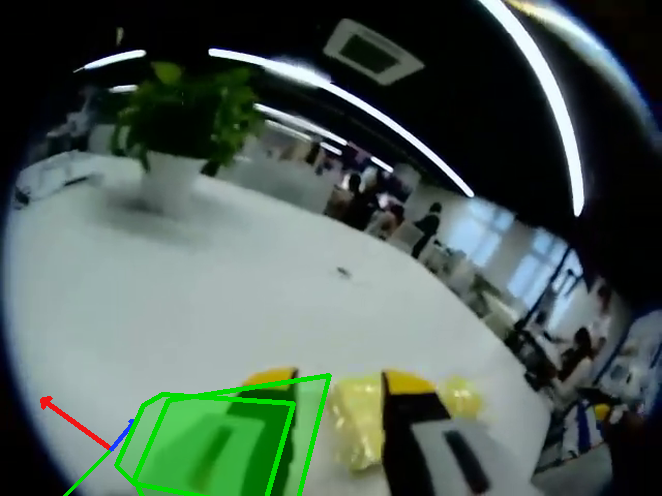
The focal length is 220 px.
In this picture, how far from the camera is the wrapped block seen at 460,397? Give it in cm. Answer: approximately 22 cm
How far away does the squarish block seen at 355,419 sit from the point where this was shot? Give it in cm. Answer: approximately 14 cm
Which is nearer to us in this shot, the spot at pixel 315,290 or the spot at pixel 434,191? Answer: the spot at pixel 315,290
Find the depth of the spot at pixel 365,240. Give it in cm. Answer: approximately 99 cm
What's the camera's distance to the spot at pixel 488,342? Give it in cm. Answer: approximately 58 cm
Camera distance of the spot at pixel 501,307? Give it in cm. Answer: approximately 163 cm
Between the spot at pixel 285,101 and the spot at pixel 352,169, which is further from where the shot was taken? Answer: the spot at pixel 285,101
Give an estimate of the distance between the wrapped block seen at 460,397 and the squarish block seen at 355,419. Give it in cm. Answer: approximately 17 cm
